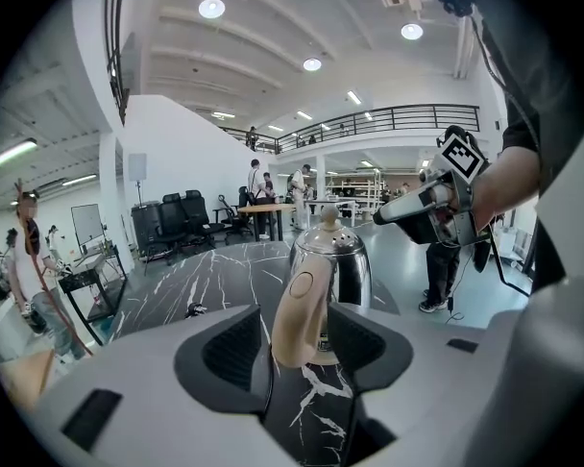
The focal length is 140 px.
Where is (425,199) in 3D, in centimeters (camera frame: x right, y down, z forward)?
(19.6, -5.1, 16.6)

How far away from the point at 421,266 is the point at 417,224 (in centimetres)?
218.0

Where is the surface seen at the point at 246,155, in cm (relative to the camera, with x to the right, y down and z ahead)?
(-141.9, -242.2, 408.5)

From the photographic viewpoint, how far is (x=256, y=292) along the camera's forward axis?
376 mm

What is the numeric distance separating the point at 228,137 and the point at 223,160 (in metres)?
0.733

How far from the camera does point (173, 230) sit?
7.360 feet

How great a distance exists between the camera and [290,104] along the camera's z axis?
5296mm

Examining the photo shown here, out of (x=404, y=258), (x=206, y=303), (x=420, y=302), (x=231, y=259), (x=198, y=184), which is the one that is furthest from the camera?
(x=198, y=184)

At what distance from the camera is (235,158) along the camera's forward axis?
149.80 inches

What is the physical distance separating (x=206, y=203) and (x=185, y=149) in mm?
1409

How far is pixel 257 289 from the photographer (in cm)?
38.9

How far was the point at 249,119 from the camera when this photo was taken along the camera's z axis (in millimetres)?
6824

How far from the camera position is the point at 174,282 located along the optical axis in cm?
41.1

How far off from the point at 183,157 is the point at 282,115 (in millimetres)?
5491

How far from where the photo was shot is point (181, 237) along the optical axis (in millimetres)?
2049

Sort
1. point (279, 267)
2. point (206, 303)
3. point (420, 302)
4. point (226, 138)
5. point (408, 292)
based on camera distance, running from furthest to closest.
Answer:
point (226, 138) → point (408, 292) → point (420, 302) → point (279, 267) → point (206, 303)

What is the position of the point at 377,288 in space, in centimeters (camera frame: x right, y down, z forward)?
(23.4, 15.2, 34.7)

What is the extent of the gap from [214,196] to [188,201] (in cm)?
114.5

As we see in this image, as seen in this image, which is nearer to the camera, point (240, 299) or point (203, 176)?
point (240, 299)

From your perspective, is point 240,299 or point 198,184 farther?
point 198,184

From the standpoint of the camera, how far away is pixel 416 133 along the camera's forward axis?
2.638 metres

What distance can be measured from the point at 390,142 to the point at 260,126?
681.0cm

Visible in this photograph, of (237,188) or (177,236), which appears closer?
(177,236)
